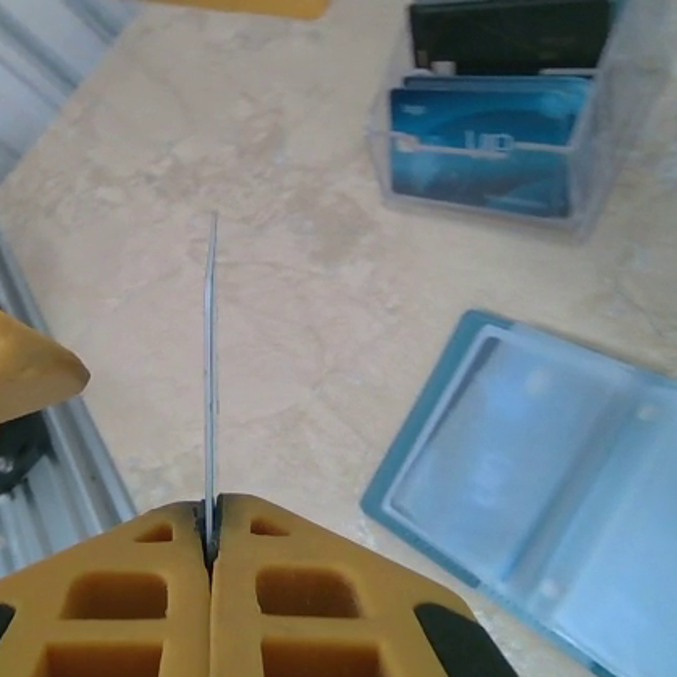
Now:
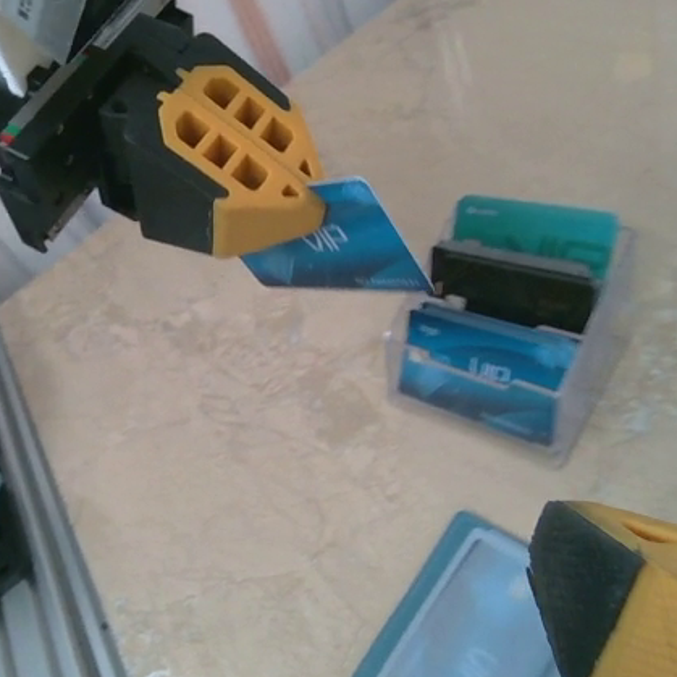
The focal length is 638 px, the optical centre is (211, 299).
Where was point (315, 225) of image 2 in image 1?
moved
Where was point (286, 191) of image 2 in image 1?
moved
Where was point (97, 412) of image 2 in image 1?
[92, 280]
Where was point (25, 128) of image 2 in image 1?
moved
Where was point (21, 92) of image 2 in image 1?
out of view
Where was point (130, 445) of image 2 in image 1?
[126, 306]
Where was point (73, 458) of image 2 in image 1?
[75, 330]
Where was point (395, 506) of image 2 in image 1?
[397, 318]
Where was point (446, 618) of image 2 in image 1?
[457, 426]
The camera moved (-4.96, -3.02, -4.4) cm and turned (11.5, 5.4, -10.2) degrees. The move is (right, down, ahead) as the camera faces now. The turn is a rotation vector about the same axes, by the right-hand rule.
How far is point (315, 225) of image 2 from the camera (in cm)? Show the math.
Match in image 1: it moved, so can't triangulate
Depth by eye ≈ 21.7 cm
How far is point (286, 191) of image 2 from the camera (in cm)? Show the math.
Match in image 1: it moved, so can't triangulate
Depth by eye ≈ 21.0 cm
